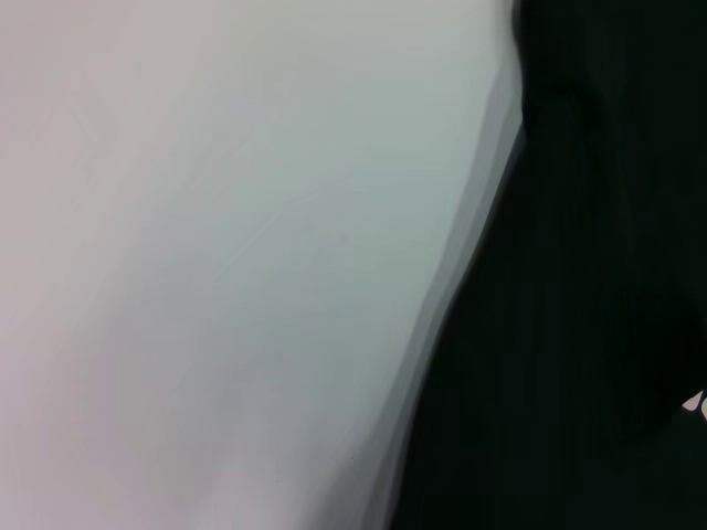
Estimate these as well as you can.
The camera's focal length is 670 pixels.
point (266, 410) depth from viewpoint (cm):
16.6
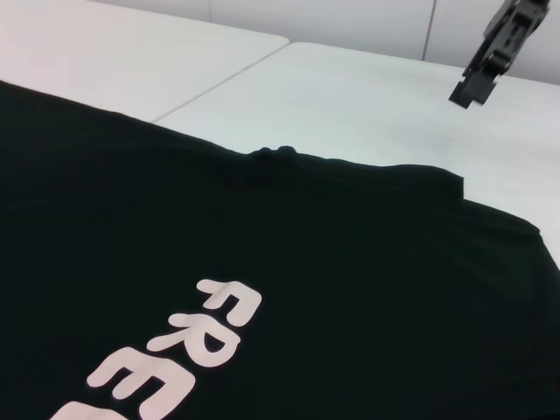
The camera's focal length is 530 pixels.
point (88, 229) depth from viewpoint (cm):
39.8
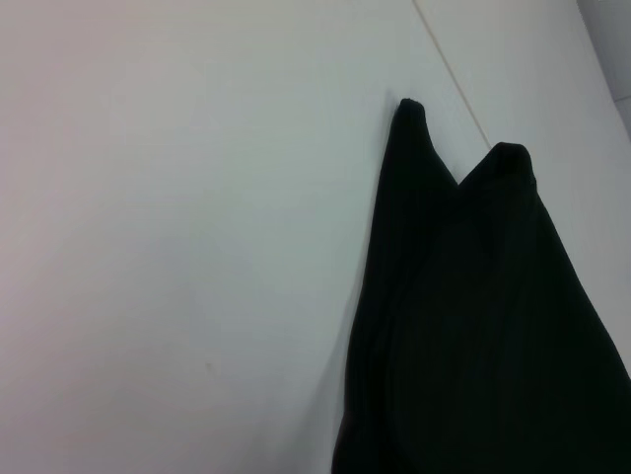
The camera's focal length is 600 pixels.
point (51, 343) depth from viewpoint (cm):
12.4
